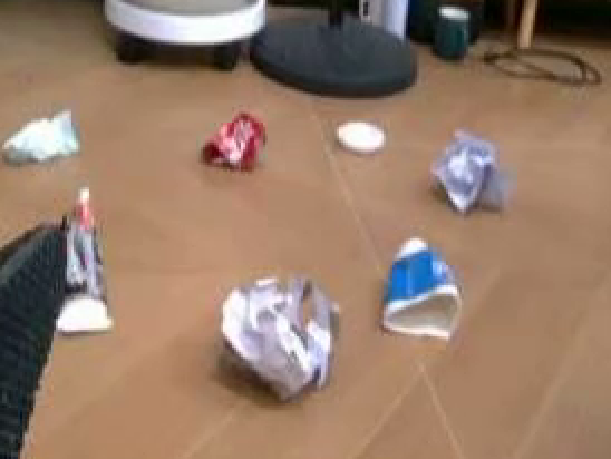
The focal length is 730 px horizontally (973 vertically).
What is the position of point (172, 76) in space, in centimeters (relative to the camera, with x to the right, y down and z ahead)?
(-30.7, -26.4, 165.2)

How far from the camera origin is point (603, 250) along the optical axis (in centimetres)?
122.8

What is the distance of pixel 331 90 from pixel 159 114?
396 millimetres

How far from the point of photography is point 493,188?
1266mm

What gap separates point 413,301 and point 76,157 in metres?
0.672

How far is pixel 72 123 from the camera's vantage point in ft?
4.291

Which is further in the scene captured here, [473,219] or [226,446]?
[473,219]

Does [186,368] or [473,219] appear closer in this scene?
[186,368]

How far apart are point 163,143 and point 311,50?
50.6 centimetres

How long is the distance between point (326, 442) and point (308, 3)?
154.3 cm

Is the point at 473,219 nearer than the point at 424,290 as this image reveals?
No

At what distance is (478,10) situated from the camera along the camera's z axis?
2010 millimetres

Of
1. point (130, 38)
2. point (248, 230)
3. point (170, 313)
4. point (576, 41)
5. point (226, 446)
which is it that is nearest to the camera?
point (226, 446)

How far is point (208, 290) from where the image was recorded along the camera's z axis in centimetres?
102.9

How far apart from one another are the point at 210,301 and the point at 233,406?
0.178 meters

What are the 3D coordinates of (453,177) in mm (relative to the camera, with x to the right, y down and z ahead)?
(259, -69, 1268)

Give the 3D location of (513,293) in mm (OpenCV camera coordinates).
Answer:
(318, 73, 1103)

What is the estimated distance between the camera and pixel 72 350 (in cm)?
89.9

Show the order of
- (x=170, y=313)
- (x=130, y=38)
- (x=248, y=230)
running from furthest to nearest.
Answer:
(x=130, y=38) > (x=248, y=230) > (x=170, y=313)

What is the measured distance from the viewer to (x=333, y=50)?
1752 mm

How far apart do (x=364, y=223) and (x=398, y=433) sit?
41.2cm

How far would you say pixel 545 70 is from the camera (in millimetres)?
1943

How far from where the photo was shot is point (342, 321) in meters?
1.005
